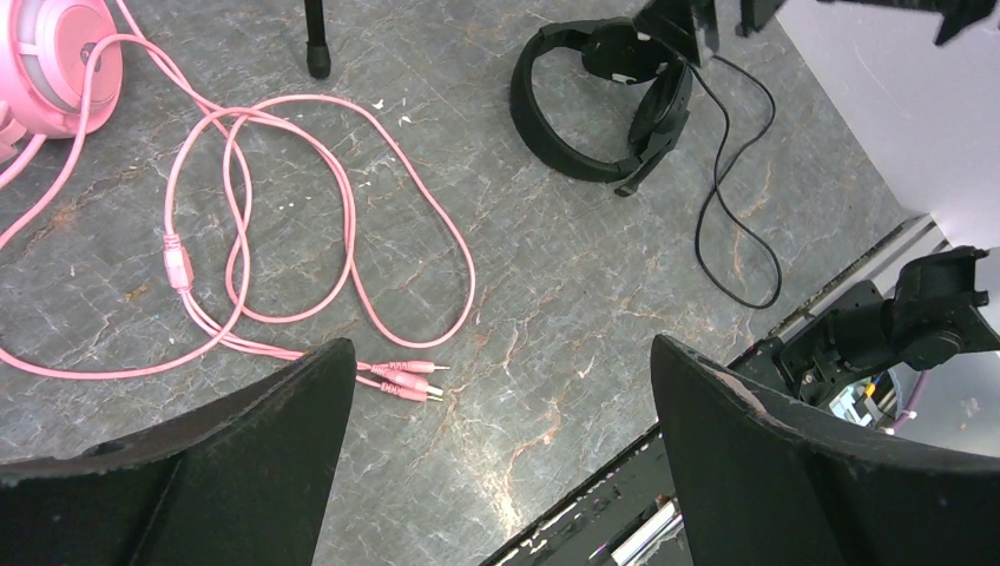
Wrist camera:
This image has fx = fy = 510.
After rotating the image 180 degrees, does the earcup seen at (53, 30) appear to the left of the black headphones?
no
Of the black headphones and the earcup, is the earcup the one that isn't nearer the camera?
no
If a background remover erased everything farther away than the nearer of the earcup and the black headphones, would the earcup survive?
yes
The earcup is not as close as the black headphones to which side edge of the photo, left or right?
right
